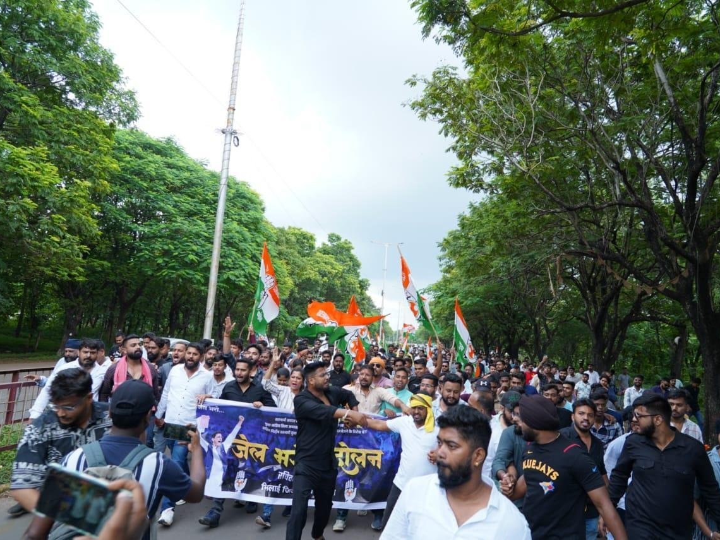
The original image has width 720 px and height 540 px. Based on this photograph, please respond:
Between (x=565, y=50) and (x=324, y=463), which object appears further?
(x=565, y=50)

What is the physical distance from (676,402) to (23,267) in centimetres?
2161

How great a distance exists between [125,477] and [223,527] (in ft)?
13.7

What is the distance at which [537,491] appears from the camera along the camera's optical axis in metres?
3.19

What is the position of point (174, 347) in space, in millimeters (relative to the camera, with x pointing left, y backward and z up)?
(2818, -7426, -1176)

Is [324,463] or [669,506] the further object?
[324,463]

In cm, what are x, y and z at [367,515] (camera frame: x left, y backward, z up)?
(-10, -616, -306)

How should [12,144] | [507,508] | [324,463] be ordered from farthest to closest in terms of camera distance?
[12,144]
[324,463]
[507,508]

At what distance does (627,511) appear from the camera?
366cm

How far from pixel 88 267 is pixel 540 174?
1984 centimetres

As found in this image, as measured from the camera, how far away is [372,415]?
226 inches

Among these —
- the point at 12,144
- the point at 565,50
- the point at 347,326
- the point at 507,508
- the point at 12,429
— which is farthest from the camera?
the point at 12,144

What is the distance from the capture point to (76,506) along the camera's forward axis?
137cm

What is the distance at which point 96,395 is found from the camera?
611 centimetres

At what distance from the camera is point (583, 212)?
1487cm

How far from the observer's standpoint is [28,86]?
17.0 metres

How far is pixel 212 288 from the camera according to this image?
44.3 ft

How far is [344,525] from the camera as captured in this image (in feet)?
18.5

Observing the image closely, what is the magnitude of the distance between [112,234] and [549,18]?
2225 centimetres

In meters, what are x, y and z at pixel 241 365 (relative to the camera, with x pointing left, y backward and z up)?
(1.44, -5.98, -1.16)

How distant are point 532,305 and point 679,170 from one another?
1646 centimetres

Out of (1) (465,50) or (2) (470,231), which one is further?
(2) (470,231)

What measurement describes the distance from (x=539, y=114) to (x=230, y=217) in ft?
60.9
